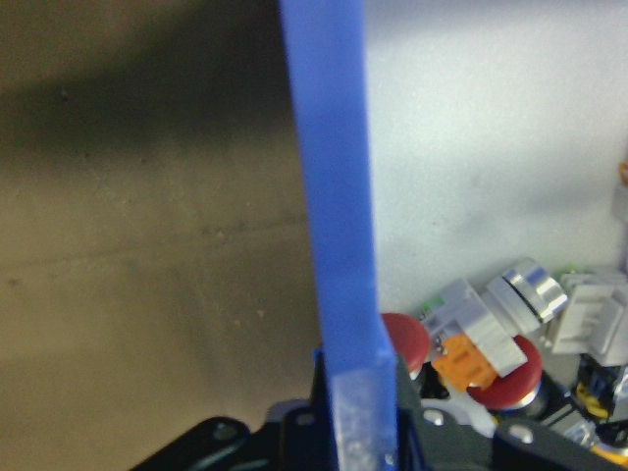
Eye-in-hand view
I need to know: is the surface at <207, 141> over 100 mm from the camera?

yes

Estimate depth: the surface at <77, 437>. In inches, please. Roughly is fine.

around 11 in

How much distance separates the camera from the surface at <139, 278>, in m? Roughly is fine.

around 0.24 m

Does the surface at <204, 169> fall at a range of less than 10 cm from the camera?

no

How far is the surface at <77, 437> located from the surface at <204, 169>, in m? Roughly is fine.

around 0.19 m

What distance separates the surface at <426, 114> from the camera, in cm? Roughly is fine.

around 22 cm

